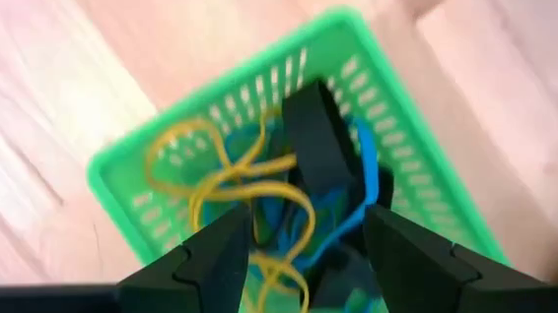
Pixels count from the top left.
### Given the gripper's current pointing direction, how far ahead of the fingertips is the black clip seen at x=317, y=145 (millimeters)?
30 mm or so.

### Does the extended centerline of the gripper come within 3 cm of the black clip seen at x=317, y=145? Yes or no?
yes

